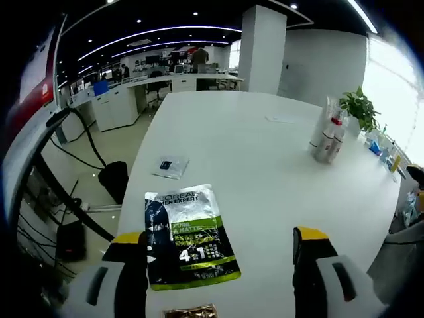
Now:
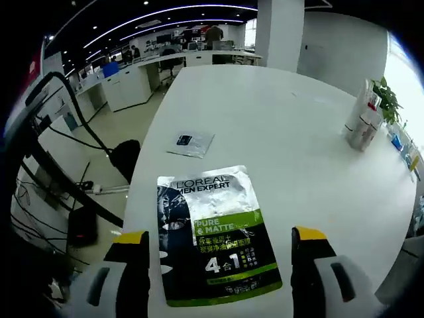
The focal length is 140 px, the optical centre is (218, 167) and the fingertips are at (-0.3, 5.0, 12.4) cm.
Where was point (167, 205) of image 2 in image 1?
[152, 213]
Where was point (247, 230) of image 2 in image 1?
[210, 230]
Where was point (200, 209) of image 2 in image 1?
[176, 215]
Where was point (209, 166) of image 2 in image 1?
[183, 185]
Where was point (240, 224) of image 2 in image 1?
[205, 226]
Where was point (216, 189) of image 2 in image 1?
[188, 202]
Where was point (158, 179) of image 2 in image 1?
[145, 194]
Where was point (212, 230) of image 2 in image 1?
[184, 230]
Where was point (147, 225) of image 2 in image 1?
[137, 228]
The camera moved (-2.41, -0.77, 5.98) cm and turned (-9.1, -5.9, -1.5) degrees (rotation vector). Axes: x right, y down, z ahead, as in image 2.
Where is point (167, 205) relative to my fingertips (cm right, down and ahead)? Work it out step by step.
Same point in image 1: (152, 213)
Lens distortion: too large to triangulate
Estimated depth ≈ 15.5 cm
Right of the camera ≈ -6.0 cm
Down from the camera ≈ 4.6 cm
From the fingertips = (right, down, depth) − fingertips = (-6.0, 4.6, 15.5) − (-0.3, 5.0, 12.4) = (-5.7, -0.4, 3.1) cm
Between the fingers? no
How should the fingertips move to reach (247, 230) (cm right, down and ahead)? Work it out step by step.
Same point in image 1: (210, 230)
Lens distortion: small
Without the rotation = (210, 230) rotated by (9.1, 5.9, 1.5) degrees = (223, 205)
Shift in y = 205 − 230 = -25 px
Pixels from centre = 205 − 167 = 38 px
Depth = (focal length × move down − pixels from centre × move ahead) / shift = (140 × (-0.77) − 38 × 5.98) / (-25) = (-107.8 − 227.24) / (-25) = -335.04 / (-25) = 13.4 cm
Right of the camera ≈ 3.0 cm
Down from the camera ≈ 6.6 cm
From the fingertips = (right, down, depth) − fingertips = (3.0, 6.6, 13.4) − (-0.3, 5.0, 12.4) = (3.3, 1.6, 1.0) cm
Between the fingers? maybe
